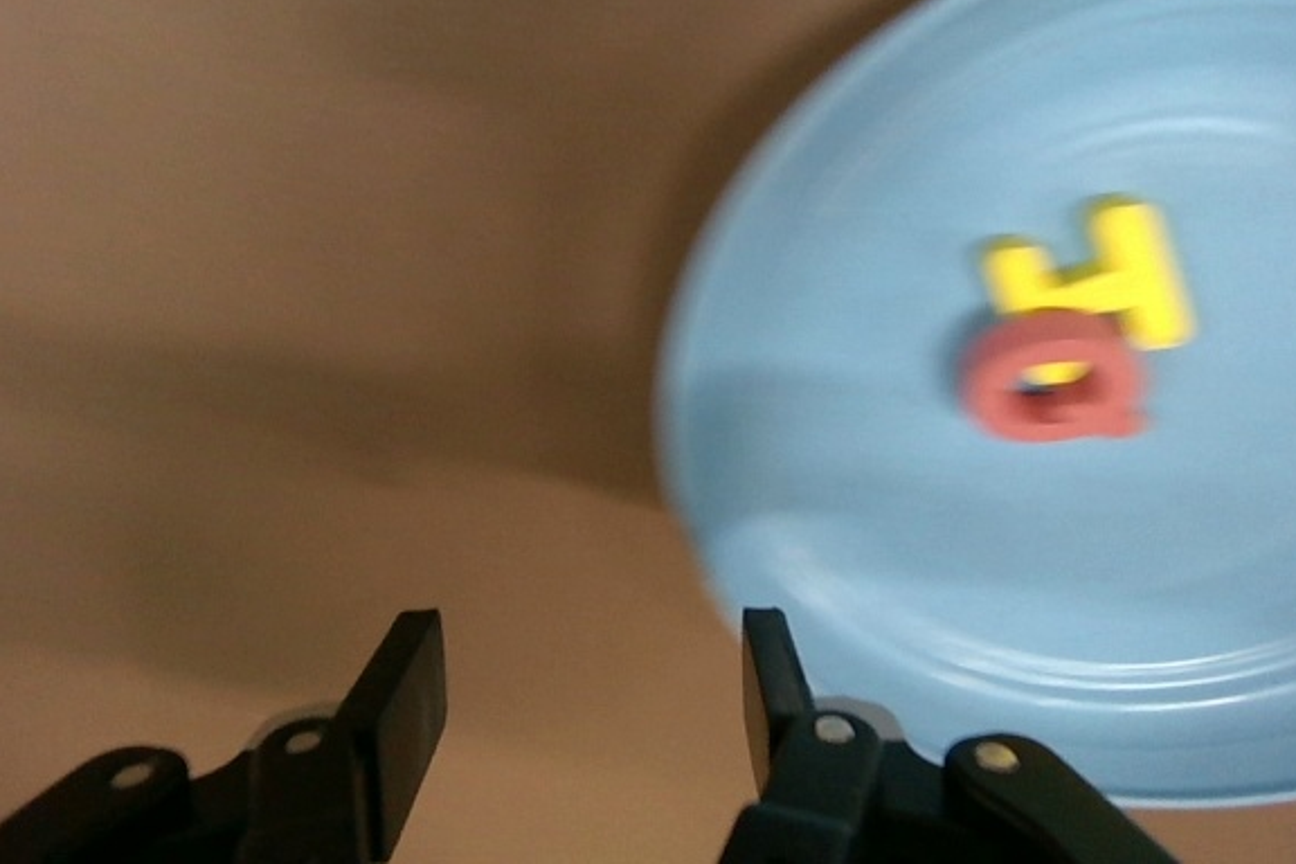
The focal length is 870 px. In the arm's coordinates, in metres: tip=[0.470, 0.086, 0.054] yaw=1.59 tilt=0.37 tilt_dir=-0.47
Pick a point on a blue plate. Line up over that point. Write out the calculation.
Blue plate: at (869, 527)
Where the gripper would land: (643, 472)
Error right in the image ≈ 0.055 m
Error up in the image ≈ -0.007 m
Image right, in the arm's axes = (cos(yaw), sin(yaw)) = (cos(1.59), sin(1.59)) = (-0.019, 1.000)
Image up, in the arm's axes = (-sin(yaw), cos(yaw)) = (-1.000, -0.019)
Move = error right × image right + error up × image up = 0.055 × (-0.019, 1.000) + (-0.007) × (-1.000, -0.019) = (0.006, 0.055) m
New position = tip + move = (0.470, 0.086) + (0.006, 0.055) = (0.476, 0.141) m
Length of the move = √(0.006² + 0.055²) = 0.055 m
Lined up before moving (within 0.02 m)? 0.055 ≥ 0.02, so no
